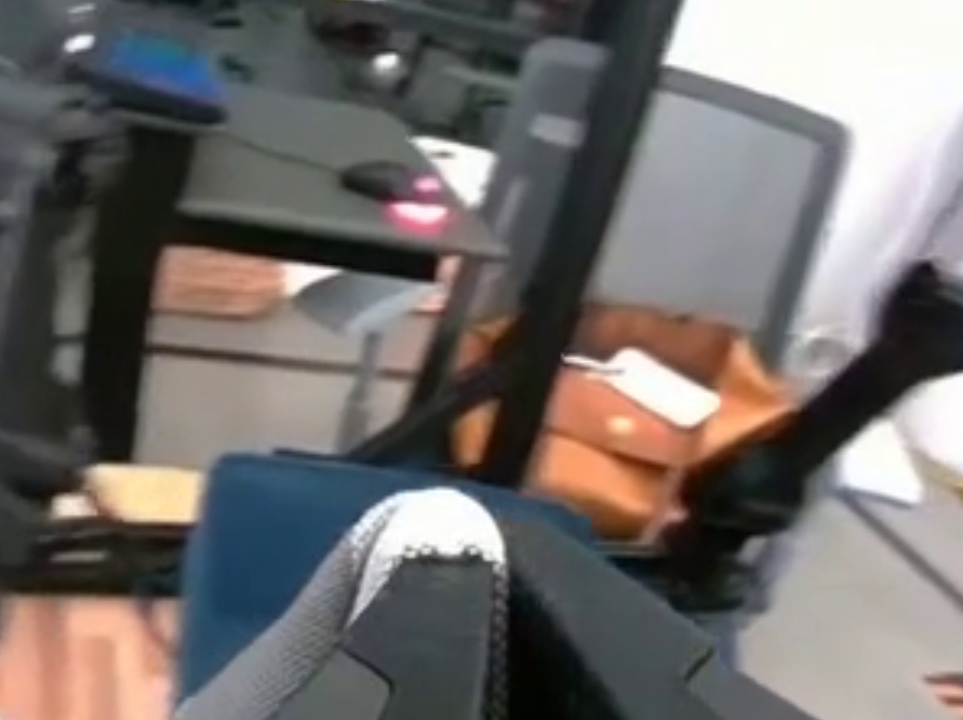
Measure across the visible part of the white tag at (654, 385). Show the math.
Actual span ≈ 13.3 cm
Edges: (611, 361), (709, 417)
Span in the image = √((709 - 611)² + (417 - 361)²) = 113 px
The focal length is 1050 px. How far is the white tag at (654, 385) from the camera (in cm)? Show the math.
Distance from the camera = focal length · actual span / span in the image = 1050 · 13.3 / 113 = 123.6 cm
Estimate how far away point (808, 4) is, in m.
2.720
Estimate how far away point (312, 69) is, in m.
3.215
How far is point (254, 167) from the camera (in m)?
1.120
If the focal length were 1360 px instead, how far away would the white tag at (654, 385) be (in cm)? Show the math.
Distance from the camera = focal length · actual span / span in the image = 1360 · 13.3 / 113 = 160.1 cm
